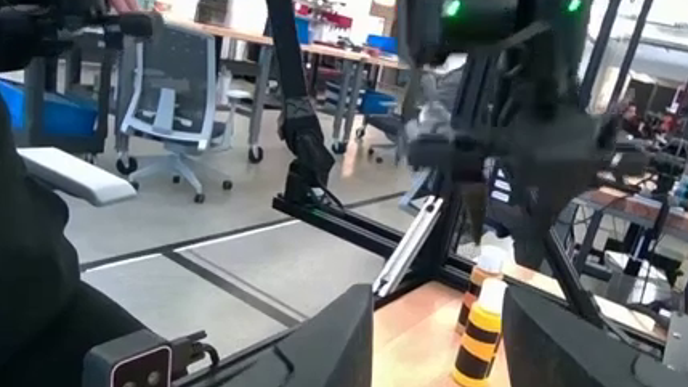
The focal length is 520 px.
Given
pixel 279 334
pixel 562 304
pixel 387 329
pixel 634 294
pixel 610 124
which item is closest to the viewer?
pixel 610 124

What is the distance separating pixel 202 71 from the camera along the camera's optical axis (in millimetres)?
3175

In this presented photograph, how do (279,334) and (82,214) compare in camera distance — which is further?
(82,214)

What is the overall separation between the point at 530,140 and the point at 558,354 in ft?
0.963

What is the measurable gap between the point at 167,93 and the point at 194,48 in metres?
0.305

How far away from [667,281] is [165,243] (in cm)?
283.8

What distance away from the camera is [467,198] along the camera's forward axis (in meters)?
0.398

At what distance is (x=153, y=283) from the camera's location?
2.226 m

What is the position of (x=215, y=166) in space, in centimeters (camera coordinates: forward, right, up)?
(389.5, -91.5, 19.2)

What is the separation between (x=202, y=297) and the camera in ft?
7.132

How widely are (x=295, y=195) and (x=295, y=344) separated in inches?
29.70

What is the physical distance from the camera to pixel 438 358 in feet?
1.641

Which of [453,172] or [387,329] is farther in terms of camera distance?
[387,329]

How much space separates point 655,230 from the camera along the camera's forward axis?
1588 millimetres

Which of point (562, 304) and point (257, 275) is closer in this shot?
point (562, 304)

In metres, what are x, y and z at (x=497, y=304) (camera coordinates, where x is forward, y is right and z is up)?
(0.439, 0.134, -0.096)

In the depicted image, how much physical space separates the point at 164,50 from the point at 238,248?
1.280 meters

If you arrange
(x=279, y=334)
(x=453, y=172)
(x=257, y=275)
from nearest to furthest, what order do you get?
(x=453, y=172) < (x=279, y=334) < (x=257, y=275)

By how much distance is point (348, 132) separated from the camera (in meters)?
5.131

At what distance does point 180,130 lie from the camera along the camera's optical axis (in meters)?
3.244

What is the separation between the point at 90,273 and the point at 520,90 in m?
2.225

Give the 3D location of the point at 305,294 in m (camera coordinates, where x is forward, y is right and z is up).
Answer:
(2.359, -0.168, -0.456)

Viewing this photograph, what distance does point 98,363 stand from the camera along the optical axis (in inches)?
12.95
